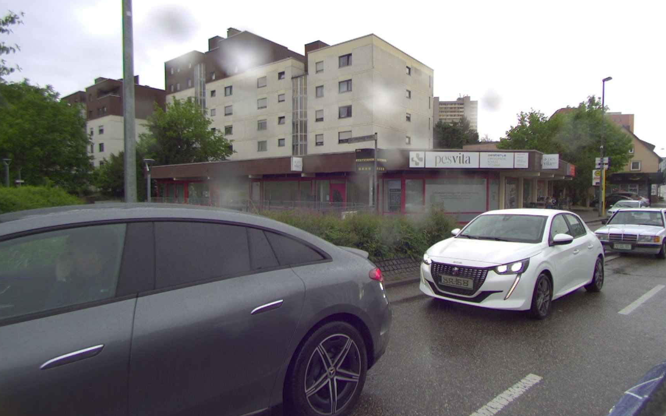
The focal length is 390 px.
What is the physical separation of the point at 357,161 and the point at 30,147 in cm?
3419

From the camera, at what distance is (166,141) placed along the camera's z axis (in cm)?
3808

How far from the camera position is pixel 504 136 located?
157 feet

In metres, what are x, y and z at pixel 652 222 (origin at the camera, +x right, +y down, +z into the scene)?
(9.46, 0.42, 11.60)

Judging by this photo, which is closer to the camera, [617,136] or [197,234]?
[197,234]

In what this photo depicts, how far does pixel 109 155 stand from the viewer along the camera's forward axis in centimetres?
5893

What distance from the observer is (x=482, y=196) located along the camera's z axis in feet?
72.7

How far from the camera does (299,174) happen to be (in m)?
26.5

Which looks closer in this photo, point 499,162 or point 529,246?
point 529,246

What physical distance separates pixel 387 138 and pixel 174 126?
22.8 metres

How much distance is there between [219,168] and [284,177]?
19.8 feet

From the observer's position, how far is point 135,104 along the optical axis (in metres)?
5.82

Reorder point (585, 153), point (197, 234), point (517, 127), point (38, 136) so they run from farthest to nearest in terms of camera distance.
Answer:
point (517, 127), point (585, 153), point (38, 136), point (197, 234)

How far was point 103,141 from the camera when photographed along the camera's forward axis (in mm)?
60067

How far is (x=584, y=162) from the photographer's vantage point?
3764cm

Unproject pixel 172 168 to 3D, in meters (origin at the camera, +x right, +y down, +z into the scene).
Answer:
(-14.12, -3.31, 33.86)

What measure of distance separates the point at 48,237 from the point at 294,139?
154 ft

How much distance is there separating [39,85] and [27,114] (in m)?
38.6

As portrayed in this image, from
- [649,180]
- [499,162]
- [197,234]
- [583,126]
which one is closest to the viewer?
[197,234]

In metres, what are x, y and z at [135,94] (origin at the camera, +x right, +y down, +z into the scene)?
(-3.02, -1.66, 5.81)

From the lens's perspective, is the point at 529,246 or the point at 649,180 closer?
the point at 529,246

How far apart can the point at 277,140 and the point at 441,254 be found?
1778 inches

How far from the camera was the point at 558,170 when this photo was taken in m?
26.4
